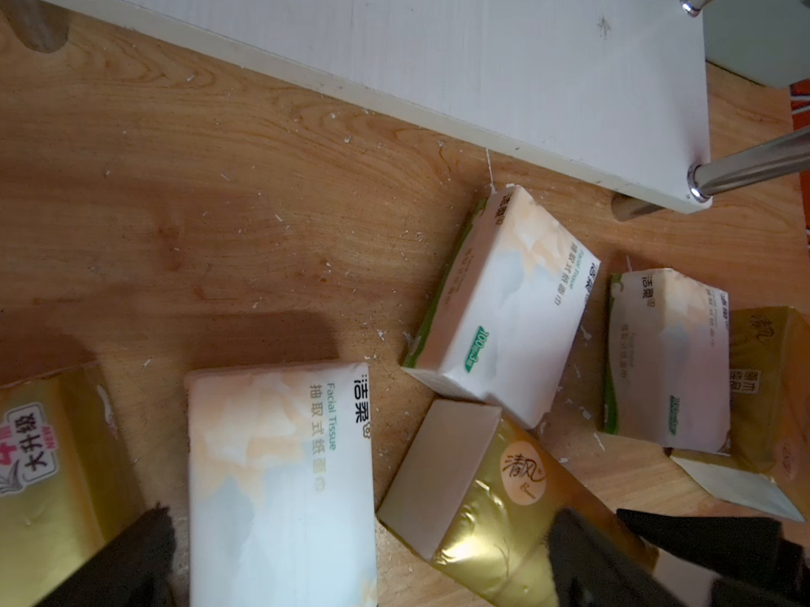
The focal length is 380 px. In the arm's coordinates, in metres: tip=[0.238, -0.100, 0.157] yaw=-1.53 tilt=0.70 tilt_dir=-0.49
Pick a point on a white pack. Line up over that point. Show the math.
White pack: pixel (277, 500)
Where the gripper would land: (280, 451)
Offset right in the image ≈ -0.001 m
Offset up in the image ≈ -0.021 m
Image right, in the arm's axes = (cos(yaw), sin(yaw)) = (cos(-1.53), sin(-1.53)) = (0.041, -0.999)
Image up, in the arm's axes = (-sin(yaw), cos(yaw)) = (0.999, 0.041)
Move = offset right × image right + offset up × image up = -0.001 × (0.041, -0.999) + (-0.021) × (0.999, 0.041) = (-0.021, 0.000) m
New position = tip + move = (0.238, -0.100) + (-0.021, 0.000) = (0.217, -0.100) m
Length of the move = √((-0.021)² + 0.000²) = 0.021 m
Lined up already (within 0.02 m)? 0.021 ≥ 0.02, so no
